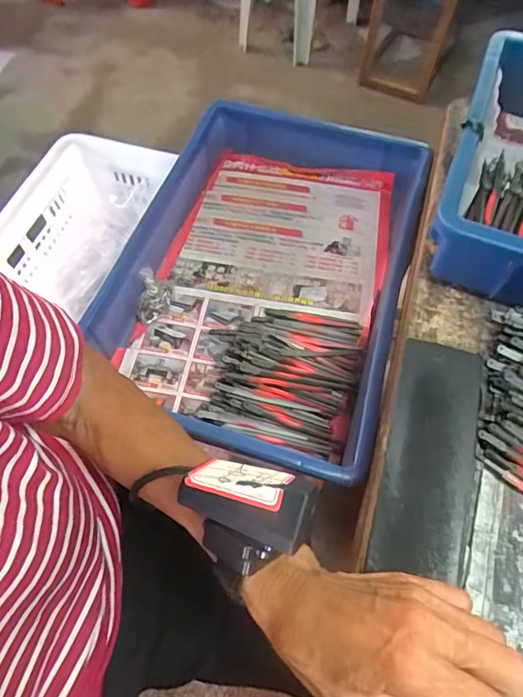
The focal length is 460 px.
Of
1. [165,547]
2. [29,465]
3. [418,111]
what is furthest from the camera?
[418,111]

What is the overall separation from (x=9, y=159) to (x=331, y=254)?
1.10 m

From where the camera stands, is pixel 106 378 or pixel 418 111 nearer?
pixel 106 378

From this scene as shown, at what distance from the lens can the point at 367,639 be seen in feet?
0.67

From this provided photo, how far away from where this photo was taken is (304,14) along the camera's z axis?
1.25 metres

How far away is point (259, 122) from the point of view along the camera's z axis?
567 millimetres

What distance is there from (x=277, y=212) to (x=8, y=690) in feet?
1.67

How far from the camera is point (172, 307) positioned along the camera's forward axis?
0.51 m

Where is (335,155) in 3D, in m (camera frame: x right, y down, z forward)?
(0.090, -0.236, 0.559)

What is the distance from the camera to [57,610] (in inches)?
10.92

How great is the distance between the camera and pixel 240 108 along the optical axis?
55.8cm

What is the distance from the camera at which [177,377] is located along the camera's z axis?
473 mm

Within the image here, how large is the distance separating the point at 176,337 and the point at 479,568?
13.48 inches

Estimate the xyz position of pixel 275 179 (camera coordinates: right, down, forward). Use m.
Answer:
(0.018, -0.224, 0.608)

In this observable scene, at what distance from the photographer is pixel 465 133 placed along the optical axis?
1.248 feet

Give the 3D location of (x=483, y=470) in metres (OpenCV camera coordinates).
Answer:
(0.156, 0.086, 0.321)

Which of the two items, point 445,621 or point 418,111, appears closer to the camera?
point 445,621

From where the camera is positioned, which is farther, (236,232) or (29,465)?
(236,232)

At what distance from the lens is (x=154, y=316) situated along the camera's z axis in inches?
19.66

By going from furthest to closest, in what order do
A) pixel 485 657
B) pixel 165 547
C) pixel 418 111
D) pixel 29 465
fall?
pixel 418 111
pixel 165 547
pixel 29 465
pixel 485 657

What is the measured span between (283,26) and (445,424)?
55.74 inches

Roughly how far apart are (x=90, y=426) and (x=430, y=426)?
0.774 feet

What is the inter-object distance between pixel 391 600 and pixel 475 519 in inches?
4.80
